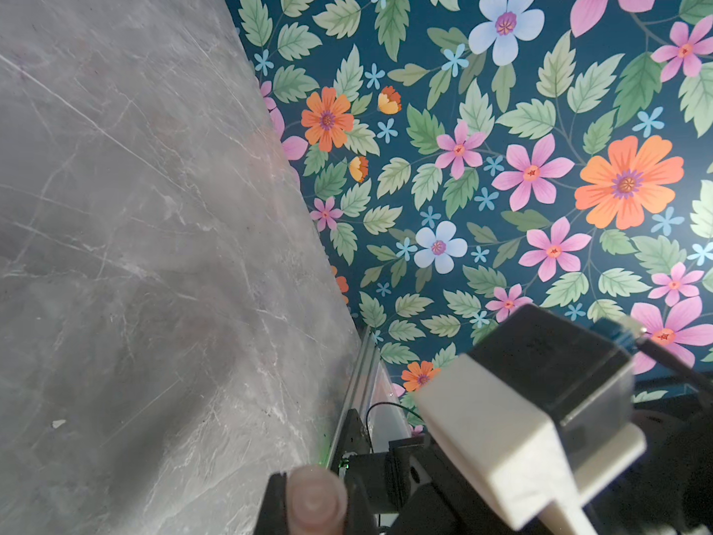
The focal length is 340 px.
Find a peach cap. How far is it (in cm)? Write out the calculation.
Location: (314, 511)
Endpoints: (288, 532), (343, 532)
Apparent size = 343 - 288 = 55 px
Physical size: about 1.2 cm
Distance = focal length * physical size / apparent size = 340 * 1.2 / 55 = 7.4 cm
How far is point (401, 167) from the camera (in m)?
0.56
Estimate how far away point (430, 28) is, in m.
0.48
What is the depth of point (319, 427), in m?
0.41
